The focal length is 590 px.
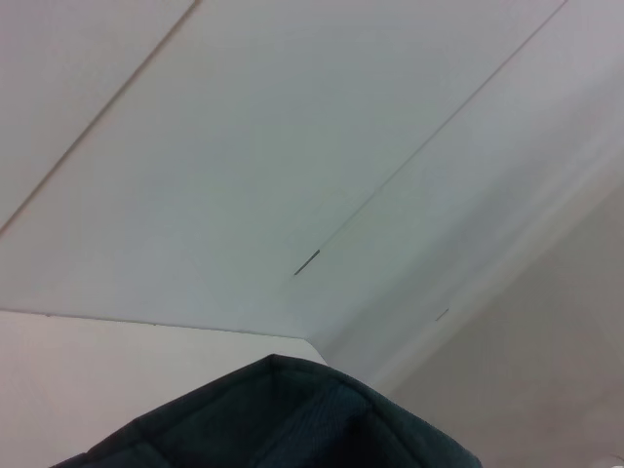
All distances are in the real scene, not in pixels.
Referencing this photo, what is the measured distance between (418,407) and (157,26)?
1535mm

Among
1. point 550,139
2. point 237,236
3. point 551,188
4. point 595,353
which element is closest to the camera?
point 237,236

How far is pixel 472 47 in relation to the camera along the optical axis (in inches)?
22.95

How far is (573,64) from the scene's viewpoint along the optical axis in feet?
2.520

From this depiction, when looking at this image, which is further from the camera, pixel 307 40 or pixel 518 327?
pixel 518 327

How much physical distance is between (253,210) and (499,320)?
4.144 ft

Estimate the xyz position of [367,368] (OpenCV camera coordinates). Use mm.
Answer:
(136, 290, 1312)

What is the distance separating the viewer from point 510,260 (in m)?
1.413

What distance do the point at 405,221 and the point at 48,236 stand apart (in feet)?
1.658

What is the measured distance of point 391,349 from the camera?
1.332 m

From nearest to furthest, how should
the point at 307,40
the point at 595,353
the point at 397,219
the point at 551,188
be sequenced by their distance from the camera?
the point at 307,40
the point at 397,219
the point at 551,188
the point at 595,353

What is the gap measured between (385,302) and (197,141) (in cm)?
66.8

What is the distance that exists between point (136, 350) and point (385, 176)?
1.068ft

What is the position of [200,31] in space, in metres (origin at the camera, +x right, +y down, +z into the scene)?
(-0.065, -0.128, 0.372)

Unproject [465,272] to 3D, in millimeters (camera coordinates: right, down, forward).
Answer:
(329, 74, 1225)

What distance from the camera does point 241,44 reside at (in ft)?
1.309

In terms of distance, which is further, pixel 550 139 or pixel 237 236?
pixel 550 139

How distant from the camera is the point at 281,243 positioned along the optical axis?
0.638m

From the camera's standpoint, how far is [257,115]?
460 millimetres

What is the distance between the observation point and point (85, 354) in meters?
0.488

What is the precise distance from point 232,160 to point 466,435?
4.650 ft

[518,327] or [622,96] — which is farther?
[518,327]

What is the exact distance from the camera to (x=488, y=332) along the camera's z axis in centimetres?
165.2
